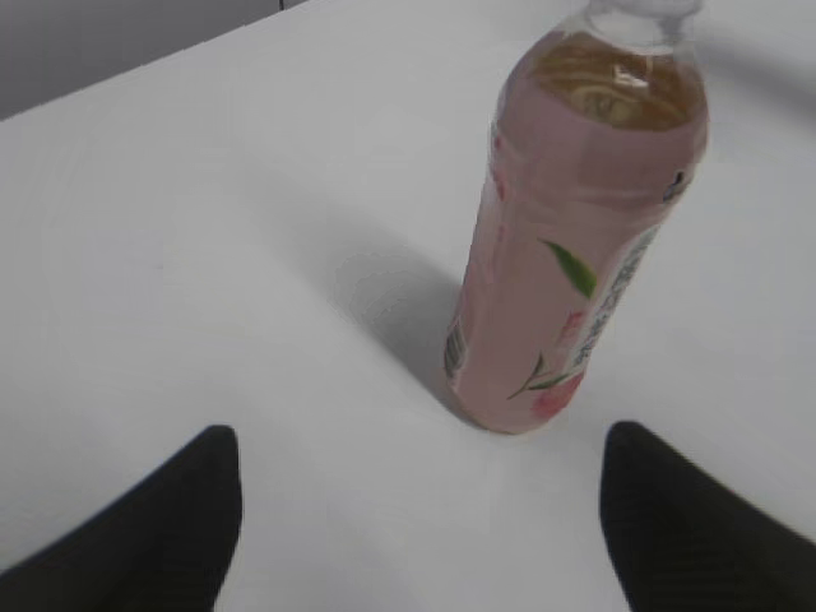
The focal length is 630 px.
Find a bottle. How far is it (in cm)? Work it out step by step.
Position in the image: (575, 242)
Edge pixels: (482, 191), (659, 229)
Size in pixels = sqrt((659 - 482)^2 + (229 - 191)^2) = 181 px
True size: about 5.7 cm
Distance from the camera = focal length * true size / size in pixels = 630 * 5.7 / 181 = 19.8 cm
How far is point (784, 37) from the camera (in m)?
0.558
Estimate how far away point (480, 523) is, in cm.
26.6
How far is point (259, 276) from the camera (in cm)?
34.5
